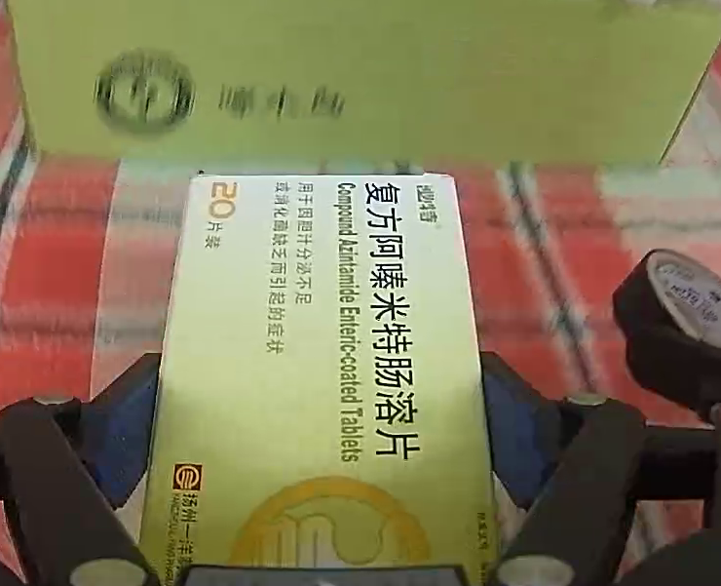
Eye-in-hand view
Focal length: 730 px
Input: Let me know the depth of the point at <497, 329>. (in mm)
Output: roughly 246 millimetres
Input: What's the distance to the point at <312, 417> from the camera position (mm)?
Output: roughly 132 millimetres
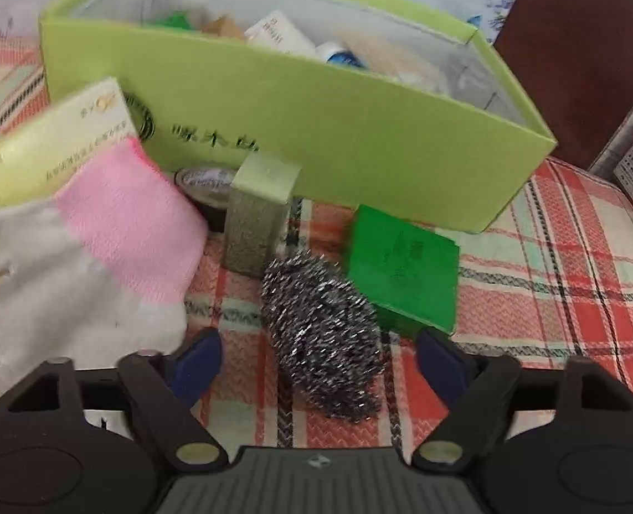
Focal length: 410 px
Input: Let me know the depth of the point at <375, 11>. (in mm)
Output: roughly 273 millimetres
Input: What's the distance to the point at <617, 264> from the camera position (mm)?
Output: roughly 303 millimetres
